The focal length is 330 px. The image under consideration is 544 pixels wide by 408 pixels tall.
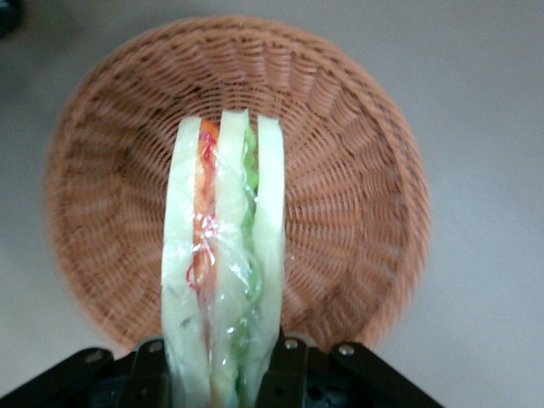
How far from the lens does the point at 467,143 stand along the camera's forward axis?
0.884 feet

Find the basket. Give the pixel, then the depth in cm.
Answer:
[358, 169], 26.6 cm

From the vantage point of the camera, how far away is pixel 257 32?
0.212m

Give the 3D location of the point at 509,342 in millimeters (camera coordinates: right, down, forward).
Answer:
(217, 124, 303)

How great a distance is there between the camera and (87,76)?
0.746 feet

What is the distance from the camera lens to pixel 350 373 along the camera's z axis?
101 mm

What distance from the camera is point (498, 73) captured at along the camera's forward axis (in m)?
0.256

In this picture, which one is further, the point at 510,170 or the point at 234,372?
the point at 510,170

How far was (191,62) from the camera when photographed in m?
0.237

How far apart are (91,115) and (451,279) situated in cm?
32.8

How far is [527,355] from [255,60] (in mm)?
353

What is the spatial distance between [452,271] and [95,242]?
31.7cm

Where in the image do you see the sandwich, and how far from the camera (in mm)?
(223, 254), 116 mm

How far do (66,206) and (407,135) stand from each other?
0.870 ft

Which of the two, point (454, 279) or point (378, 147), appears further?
point (454, 279)

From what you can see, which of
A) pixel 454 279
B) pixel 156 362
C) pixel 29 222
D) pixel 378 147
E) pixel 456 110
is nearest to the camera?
pixel 156 362

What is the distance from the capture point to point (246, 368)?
4.35 inches

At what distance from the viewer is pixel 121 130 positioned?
26.7cm

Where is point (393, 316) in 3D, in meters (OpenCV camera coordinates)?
(0.090, 0.081, 0.246)
